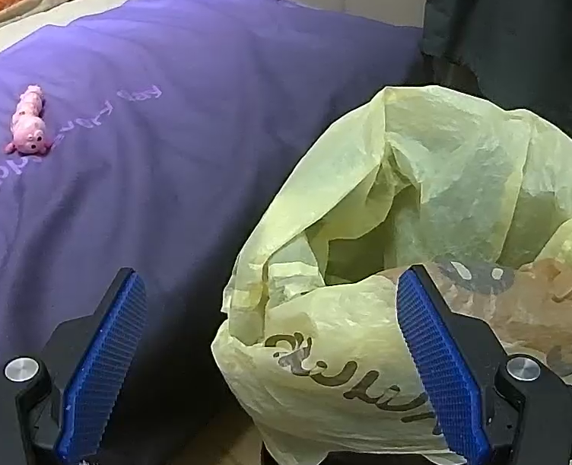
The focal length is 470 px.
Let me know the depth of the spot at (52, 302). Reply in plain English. The spot at (52, 302) lies at roughly 10 inches from the camera.
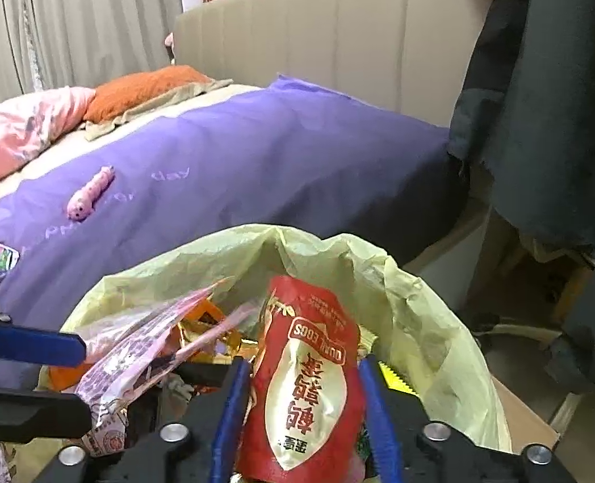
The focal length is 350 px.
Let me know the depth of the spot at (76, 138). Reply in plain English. The spot at (76, 138) lies at roughly 33 inches from the camera.
